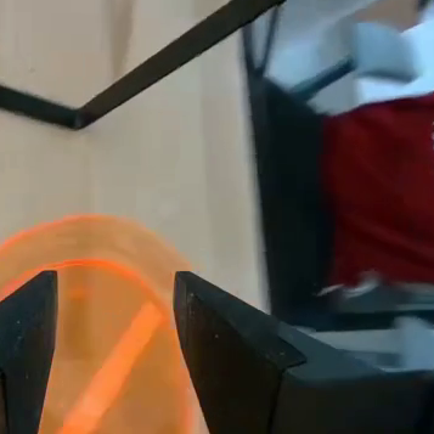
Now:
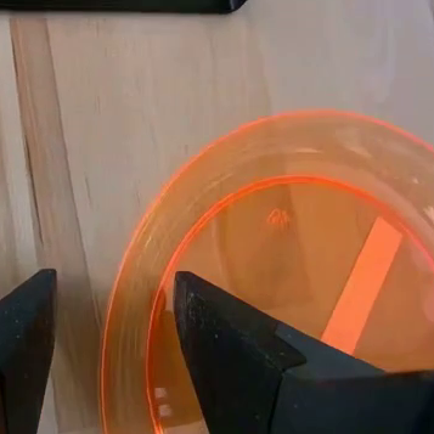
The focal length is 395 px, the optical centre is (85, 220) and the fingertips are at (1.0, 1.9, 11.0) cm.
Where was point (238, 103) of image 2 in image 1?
[67, 199]
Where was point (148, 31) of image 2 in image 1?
[13, 127]
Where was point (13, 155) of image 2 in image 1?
out of view
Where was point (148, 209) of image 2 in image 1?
out of view
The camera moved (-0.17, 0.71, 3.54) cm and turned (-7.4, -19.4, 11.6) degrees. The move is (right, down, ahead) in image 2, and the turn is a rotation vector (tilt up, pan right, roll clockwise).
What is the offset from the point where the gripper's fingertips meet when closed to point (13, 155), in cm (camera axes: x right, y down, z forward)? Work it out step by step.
In image 1: out of view, so can't triangulate
Depth ~ 11.8 cm
Right of the camera = (x - centre x) * depth / focal length = (13 - 85) * 11.8 / 395 = -2.2 cm
Down from the camera = (y - centre y) * depth / focal length = (155 - 220) * 11.8 / 395 = -1.9 cm
Offset = (right, down, depth) - fingertips = (-2.2, -1.9, 11.8) - (1.0, 1.9, 11.0) = (-3.2, -3.8, 0.8) cm
Between the fingers? no
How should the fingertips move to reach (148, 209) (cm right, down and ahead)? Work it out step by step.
In image 1: out of view, so can't triangulate
Depth ~ 12.5 cm
Right of the camera = (x - centre x) * depth / focal length = (148 - 85) * 12.5 / 395 = 2.0 cm
Down from the camera = (y - centre y) * depth / focal length = (209 - 220) * 12.5 / 395 = -0.3 cm
Offset = (right, down, depth) - fingertips = (2.0, -0.3, 12.5) - (1.0, 1.9, 11.0) = (1.0, -2.2, 1.5) cm
Between the fingers? no
